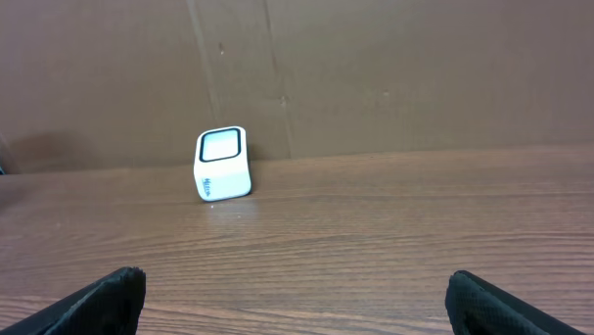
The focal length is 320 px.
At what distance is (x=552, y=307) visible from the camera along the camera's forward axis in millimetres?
278

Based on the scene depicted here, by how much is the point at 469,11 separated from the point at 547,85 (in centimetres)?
18.5

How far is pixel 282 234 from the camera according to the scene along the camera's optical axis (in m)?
0.429

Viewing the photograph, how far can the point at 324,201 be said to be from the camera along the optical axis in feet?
1.603

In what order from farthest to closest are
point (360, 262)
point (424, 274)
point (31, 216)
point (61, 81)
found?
point (61, 81) > point (31, 216) > point (360, 262) > point (424, 274)

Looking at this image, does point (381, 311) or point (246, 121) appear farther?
point (246, 121)

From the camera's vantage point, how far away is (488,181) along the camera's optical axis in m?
0.472

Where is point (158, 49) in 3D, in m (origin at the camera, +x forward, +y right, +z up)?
(0.619, -0.272, 0.231)

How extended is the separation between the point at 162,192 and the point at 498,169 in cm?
58.1

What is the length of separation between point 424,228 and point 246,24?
449mm

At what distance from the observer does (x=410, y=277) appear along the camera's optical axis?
331mm

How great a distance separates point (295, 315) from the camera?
1.011 feet

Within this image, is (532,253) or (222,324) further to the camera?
(532,253)

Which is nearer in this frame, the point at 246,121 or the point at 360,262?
the point at 360,262

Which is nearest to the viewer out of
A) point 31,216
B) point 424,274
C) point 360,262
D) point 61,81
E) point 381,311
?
point 381,311

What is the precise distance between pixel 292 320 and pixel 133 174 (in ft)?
1.780

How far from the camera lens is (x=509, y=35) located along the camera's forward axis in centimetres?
50.3

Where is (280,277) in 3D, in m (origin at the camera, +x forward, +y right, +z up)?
(0.357, -0.019, -0.124)

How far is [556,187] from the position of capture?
1.429ft

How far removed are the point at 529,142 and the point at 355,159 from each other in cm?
31.5

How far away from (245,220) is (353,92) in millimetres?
307

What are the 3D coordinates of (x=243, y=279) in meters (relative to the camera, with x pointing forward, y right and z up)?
(0.362, -0.061, -0.128)

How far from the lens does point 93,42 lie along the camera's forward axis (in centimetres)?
63.7
